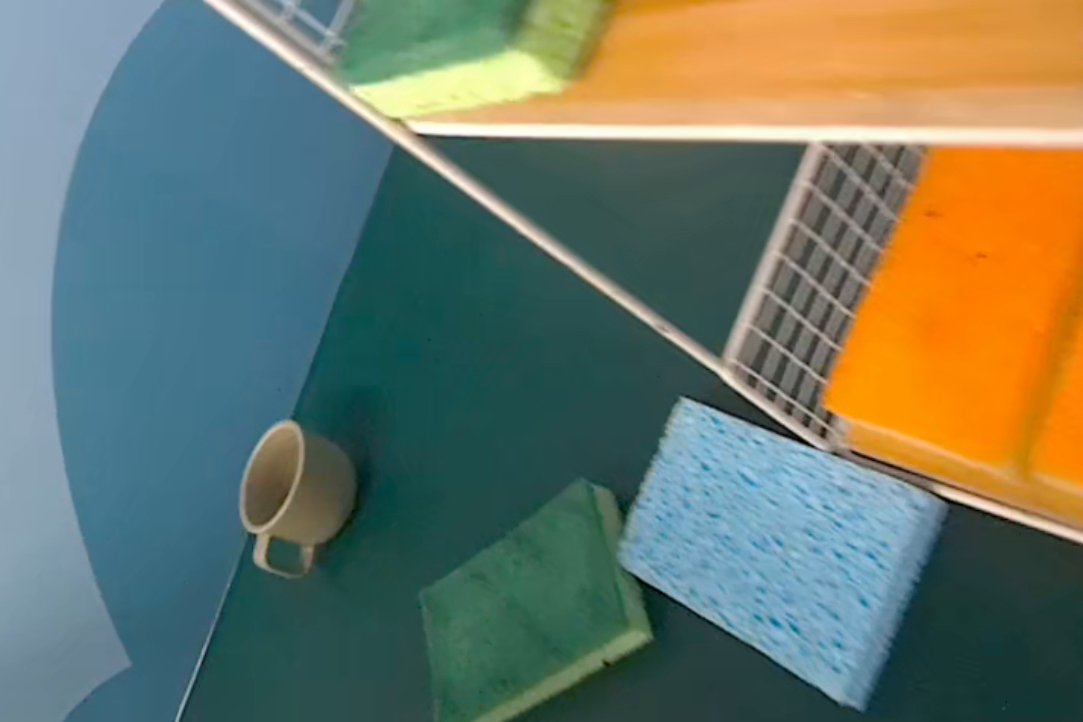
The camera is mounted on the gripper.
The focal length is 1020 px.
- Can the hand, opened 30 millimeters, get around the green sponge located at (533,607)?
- No
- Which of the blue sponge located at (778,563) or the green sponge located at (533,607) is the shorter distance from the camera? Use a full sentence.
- Between the blue sponge located at (778,563) and the green sponge located at (533,607), the one that comes first in depth is the blue sponge.
